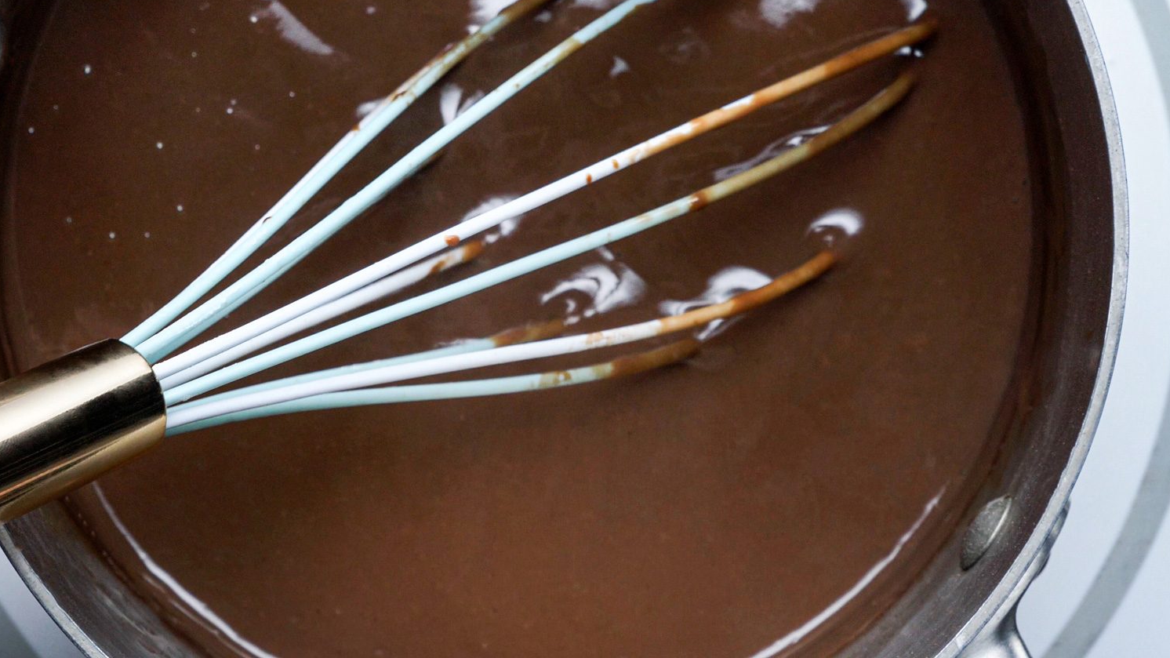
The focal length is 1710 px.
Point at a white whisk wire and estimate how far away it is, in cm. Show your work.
Location: (536, 262)
Endpoints: (169, 403), (909, 87)
Size in pixels = √((909 - 169)² + (403 - 87)²) = 805 px
Actual size ≈ 13.4 cm
Distance from the camera = focal length · actual size / size in pixels = 1710 · 13.4 / 805 = 28.5 cm
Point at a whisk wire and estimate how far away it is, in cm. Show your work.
Location: (511, 209)
Endpoints: (161, 379), (928, 23)
Size in pixels = √((928 - 161)² + (379 - 23)²) = 846 px
Actual size ≈ 13.7 cm
Distance from the camera = focal length · actual size / size in pixels = 1710 · 13.7 / 846 = 27.7 cm
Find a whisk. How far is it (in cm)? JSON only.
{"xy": [206, 372], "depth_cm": 28.0}
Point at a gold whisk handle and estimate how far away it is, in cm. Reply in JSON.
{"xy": [16, 447], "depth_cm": 24.4}
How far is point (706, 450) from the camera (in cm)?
31.1
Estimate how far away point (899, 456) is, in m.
0.315
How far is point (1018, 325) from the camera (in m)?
0.318
